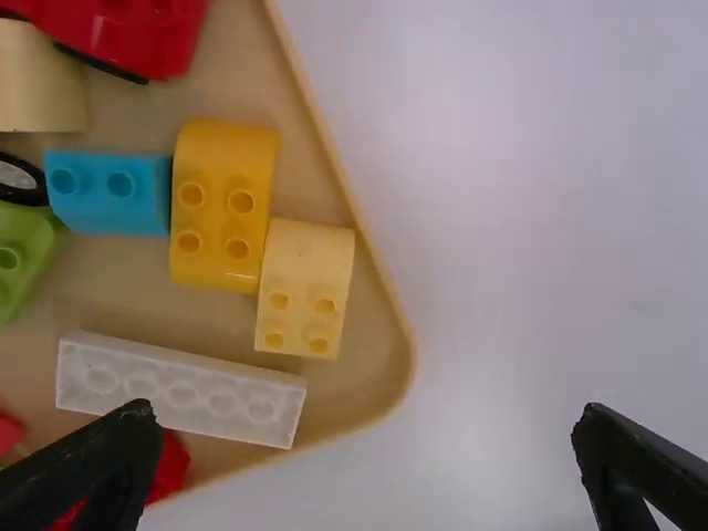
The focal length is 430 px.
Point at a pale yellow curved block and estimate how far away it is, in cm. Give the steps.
Location: (306, 292)
Opposite edges: (294, 355), (314, 224)
Span in the image = sqrt((314 - 294)^2 + (355 - 224)^2) = 133 px
Real span ≈ 5.0 cm
Depth = focal length * real span / span in the image = 430 * 5.0 / 133 = 16.2 cm
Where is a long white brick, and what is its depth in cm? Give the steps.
Location: (183, 387)
Opposite edges: (56, 367), (301, 412)
Span in the image = sqrt((301 - 56)^2 + (412 - 367)^2) = 249 px
Real span ≈ 9.7 cm
Depth = focal length * real span / span in the image = 430 * 9.7 / 249 = 16.8 cm
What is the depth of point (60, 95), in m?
0.14
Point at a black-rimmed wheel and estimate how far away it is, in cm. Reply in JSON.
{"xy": [20, 183], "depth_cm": 14.5}
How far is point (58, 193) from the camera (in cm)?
12.9
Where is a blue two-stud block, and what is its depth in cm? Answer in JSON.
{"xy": [106, 191], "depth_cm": 13.1}
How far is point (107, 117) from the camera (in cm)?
15.3
